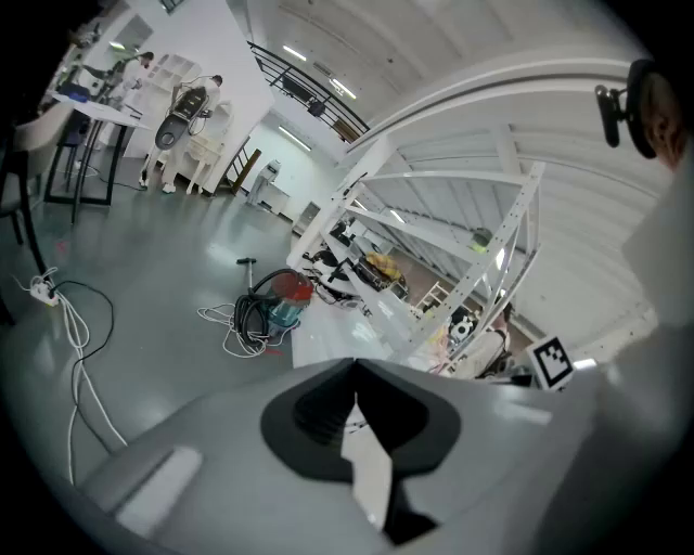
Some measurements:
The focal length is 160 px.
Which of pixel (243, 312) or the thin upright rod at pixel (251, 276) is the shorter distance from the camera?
pixel (243, 312)
